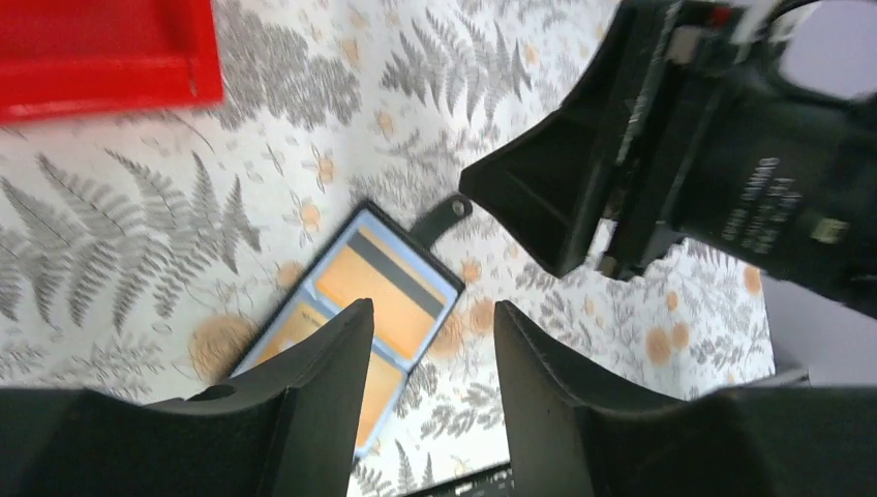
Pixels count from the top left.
What advance is still needed to bring the fingertips level with the card holder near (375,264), in metres? Answer: 0.108 metres
Compute the lateral displacement of the card holder from the center of the fingertips. Give it in metres. Answer: left 0.042 metres
